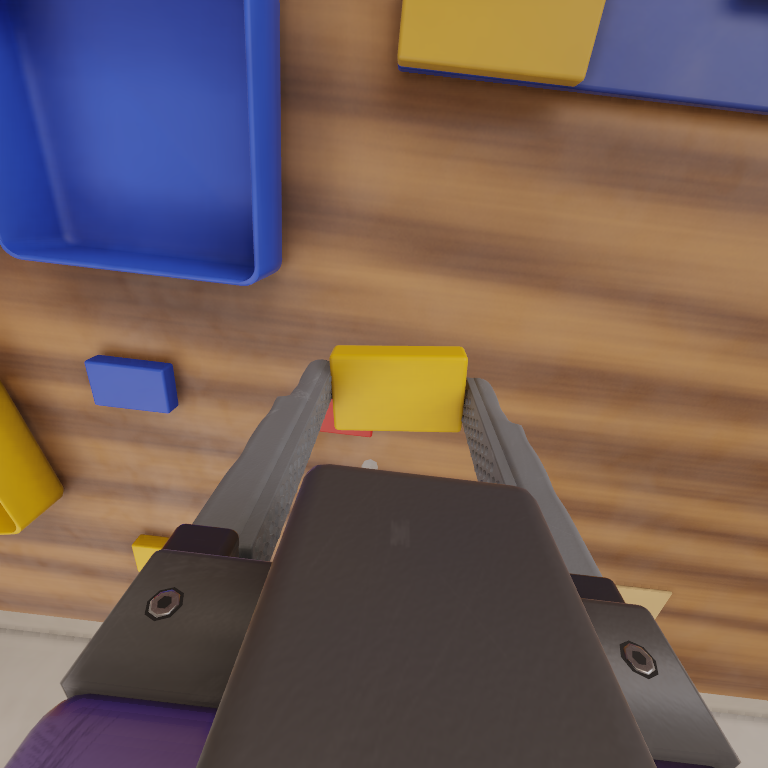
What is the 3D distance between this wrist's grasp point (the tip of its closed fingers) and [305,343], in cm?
11.4

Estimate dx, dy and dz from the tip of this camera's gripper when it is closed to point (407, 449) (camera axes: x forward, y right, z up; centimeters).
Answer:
(12.5, 1.2, -5.1)

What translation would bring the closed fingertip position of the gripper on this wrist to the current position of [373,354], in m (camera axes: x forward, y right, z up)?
(-0.019, -0.011, 0.013)

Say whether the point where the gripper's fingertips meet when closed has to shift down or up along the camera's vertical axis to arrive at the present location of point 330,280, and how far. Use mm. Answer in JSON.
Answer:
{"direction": "up", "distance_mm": 68}

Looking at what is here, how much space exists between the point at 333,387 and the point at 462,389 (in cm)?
5.3

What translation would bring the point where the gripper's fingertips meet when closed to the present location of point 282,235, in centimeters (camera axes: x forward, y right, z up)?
(6.2, -6.9, 9.3)

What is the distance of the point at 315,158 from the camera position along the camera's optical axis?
0.696 ft

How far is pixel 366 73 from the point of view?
194 millimetres

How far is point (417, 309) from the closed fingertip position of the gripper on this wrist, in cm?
9.3

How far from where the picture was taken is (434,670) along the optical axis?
0.029 m

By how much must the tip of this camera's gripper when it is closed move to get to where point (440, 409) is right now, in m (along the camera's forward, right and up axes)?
(-0.011, 0.017, -0.010)

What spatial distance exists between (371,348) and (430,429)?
43 millimetres

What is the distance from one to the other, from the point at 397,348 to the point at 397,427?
0.034m

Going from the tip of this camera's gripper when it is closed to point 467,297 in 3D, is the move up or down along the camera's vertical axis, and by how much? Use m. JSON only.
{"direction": "up", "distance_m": 0.057}

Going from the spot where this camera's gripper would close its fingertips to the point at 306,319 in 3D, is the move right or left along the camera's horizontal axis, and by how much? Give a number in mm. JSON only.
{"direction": "left", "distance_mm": 59}

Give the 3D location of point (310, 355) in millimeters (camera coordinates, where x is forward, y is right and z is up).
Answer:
(264, -52, 20)

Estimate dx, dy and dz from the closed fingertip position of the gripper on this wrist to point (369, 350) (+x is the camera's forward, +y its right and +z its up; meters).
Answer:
(-0.015, -0.012, 0.015)

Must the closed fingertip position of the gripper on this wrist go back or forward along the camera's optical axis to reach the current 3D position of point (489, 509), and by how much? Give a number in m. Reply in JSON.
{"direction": "back", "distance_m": 0.123}

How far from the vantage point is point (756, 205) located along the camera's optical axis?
0.693 feet

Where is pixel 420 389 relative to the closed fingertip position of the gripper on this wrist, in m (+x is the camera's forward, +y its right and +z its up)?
(-0.015, 0.009, -0.002)
